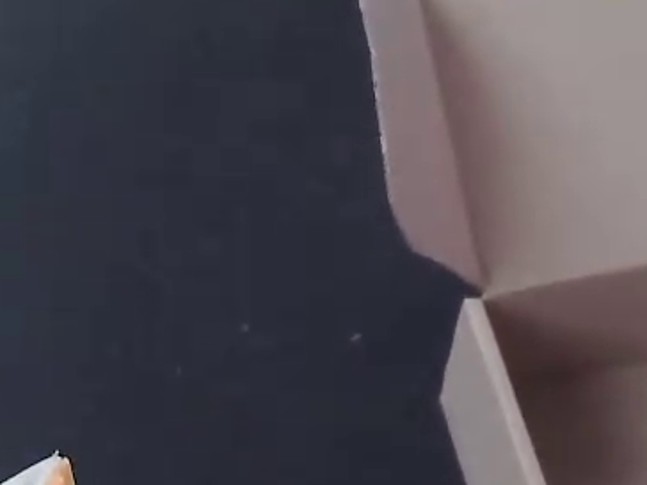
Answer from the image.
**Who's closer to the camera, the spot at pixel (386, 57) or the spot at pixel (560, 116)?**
The spot at pixel (386, 57) is closer to the camera.

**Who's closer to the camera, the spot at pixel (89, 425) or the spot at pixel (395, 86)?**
The spot at pixel (395, 86) is closer to the camera.

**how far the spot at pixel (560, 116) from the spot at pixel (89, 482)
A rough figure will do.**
0.24 meters or so.

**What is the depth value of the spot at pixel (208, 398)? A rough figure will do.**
It's about 0.41 meters away.

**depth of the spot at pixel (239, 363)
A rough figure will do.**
Around 0.42 meters.

